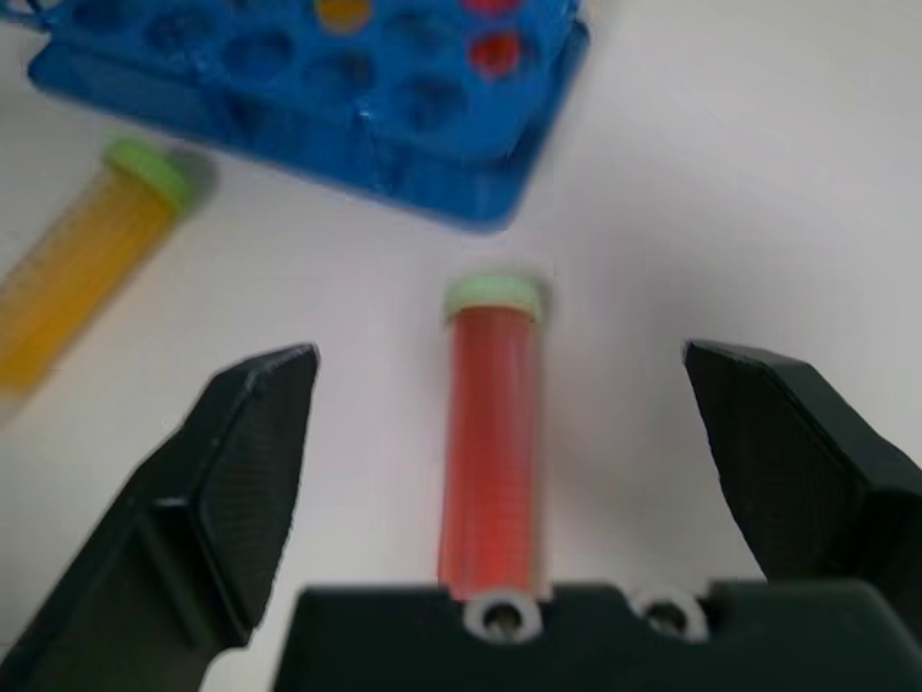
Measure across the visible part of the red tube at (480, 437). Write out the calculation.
Physical size ≈ 2.6 cm
Edges: (450, 437), (532, 439)
Apparent size = sqrt((532 - 450)^2 + (439 - 437)^2) = 82 px
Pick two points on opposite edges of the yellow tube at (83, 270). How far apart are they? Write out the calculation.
Physical size ≈ 3.3 cm
Edges: (43, 235), (111, 295)
Apparent size = sqrt((111 - 43)^2 + (295 - 235)^2) = 91 px
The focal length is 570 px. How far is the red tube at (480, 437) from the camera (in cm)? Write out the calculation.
Depth = focal length * physical size / apparent size = 570 * 2.6 / 82 = 18.1 cm
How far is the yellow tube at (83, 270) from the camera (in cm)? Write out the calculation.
Depth = focal length * physical size / apparent size = 570 * 3.3 / 91 = 20.7 cm
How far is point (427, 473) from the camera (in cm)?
19.4
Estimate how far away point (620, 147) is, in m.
0.249
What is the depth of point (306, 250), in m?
0.227
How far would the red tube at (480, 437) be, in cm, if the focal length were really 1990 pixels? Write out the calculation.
Depth = focal length * physical size / apparent size = 1990 * 2.6 / 82 = 63.1 cm
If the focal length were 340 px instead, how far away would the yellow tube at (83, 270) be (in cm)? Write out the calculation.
Depth = focal length * physical size / apparent size = 340 * 3.3 / 91 = 12.3 cm
